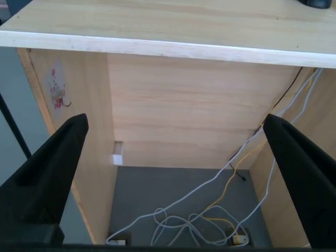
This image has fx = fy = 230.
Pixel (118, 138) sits 106.8 centimetres from the camera.
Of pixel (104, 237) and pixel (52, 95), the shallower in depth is pixel (52, 95).
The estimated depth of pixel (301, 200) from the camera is 10.2 centimetres.
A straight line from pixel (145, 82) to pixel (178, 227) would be 66.8 centimetres long.
